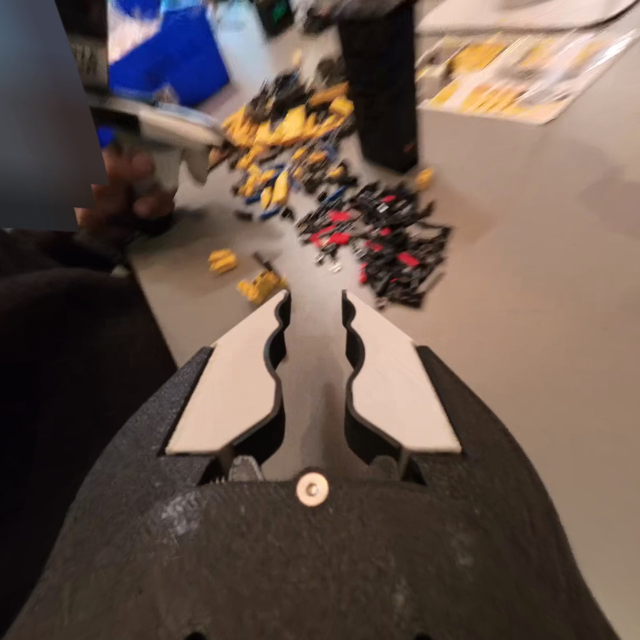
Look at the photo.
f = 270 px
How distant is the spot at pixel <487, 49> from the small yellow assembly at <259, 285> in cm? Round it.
36 cm
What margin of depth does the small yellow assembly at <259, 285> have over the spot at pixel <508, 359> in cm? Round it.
7 cm
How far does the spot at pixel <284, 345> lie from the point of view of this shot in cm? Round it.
11 cm
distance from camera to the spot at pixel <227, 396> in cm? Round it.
8 cm
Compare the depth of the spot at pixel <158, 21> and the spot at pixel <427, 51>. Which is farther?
The spot at pixel <158, 21>
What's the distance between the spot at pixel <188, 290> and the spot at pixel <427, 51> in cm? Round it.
40 cm
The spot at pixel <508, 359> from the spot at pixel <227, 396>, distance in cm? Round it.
14 cm
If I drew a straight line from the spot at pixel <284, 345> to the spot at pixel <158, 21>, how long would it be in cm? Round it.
79 cm
